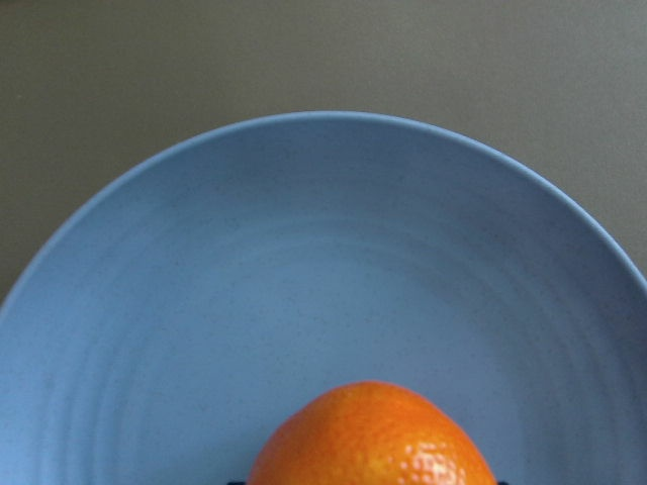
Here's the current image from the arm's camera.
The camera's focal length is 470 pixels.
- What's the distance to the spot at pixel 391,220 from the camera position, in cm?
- 17.0 centimeters
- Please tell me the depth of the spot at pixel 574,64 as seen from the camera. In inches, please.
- 7.3 inches
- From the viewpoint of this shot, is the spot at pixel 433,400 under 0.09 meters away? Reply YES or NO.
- NO
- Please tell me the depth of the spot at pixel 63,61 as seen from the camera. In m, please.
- 0.190 meters
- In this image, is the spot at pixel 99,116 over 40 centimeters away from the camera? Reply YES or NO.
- NO
